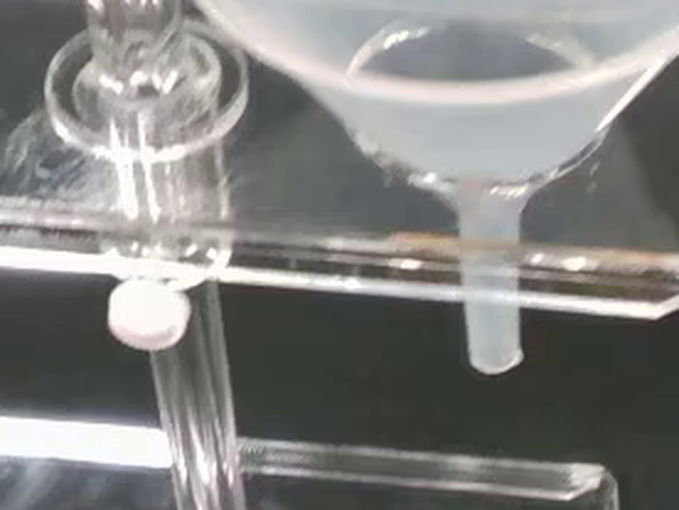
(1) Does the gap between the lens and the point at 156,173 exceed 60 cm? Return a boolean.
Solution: False
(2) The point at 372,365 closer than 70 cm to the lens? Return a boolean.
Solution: True
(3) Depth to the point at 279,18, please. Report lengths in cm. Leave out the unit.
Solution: 23.4
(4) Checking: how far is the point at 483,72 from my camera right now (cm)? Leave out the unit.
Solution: 24.5
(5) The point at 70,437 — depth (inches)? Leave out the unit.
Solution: 16.6
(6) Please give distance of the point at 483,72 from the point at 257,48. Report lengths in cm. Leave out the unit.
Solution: 5.4
